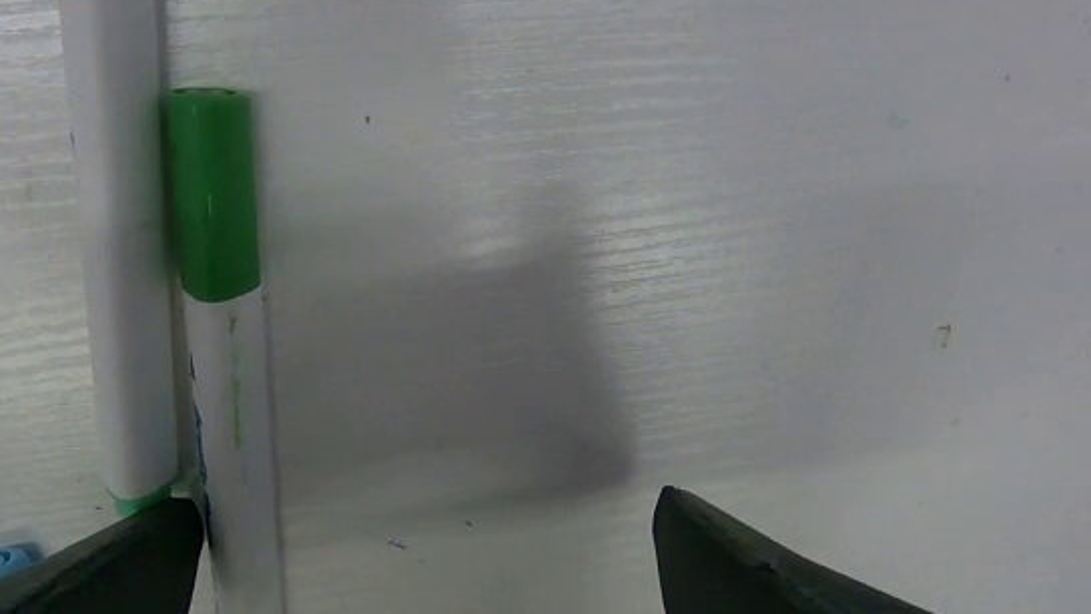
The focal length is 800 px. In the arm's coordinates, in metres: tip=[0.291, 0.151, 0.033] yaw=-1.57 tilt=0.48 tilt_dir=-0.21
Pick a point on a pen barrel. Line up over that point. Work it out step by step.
Pen barrel: at (109, 5)
Spot straight below the gripper: (422, 493)
Gap right in the picture ≈ -0.042 m
Gap up in the picture ≈ 0.086 m
Picture right, in the arm's axes = (cos(yaw), sin(yaw)) = (cos(-1.57), sin(-1.57)) = (0.001, -1.000)
Picture up, in the arm's axes = (-sin(yaw), cos(yaw)) = (1.000, 0.001)
Move = gap right × picture right + gap up × picture up = -0.042 × (0.001, -1.000) + 0.086 × (1.000, 0.001) = (0.086, 0.042) m
New position = tip + move = (0.291, 0.151) + (0.086, 0.042) = (0.377, 0.193) m
Distance to move = √(0.086² + 0.042²) = 0.096 m
Lined up to begin with (within 0.02 m)? 0.096 ≥ 0.02, so no
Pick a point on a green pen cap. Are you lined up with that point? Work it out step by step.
Green pen cap: at (211, 119)
Spot straight below the gripper: (422, 493)
Gap right in the picture ≈ -0.029 m
Gap up in the picture ≈ 0.071 m
Picture right, in the arm's axes = (cos(yaw), sin(yaw)) = (cos(-1.57), sin(-1.57)) = (0.001, -1.000)
Picture up, in the arm's axes = (-sin(yaw), cos(yaw)) = (1.000, 0.001)
Move = gap right × picture right + gap up × picture up = -0.029 × (0.001, -1.000) + 0.071 × (1.000, 0.001) = (0.071, 0.029) m
New position = tip + move = (0.291, 0.151) + (0.071, 0.029) = (0.362, 0.180) m
Distance to move = √(0.071² + 0.029²) = 0.077 m
Lined up (within 0.02 m)? 0.077 ≥ 0.02, so no
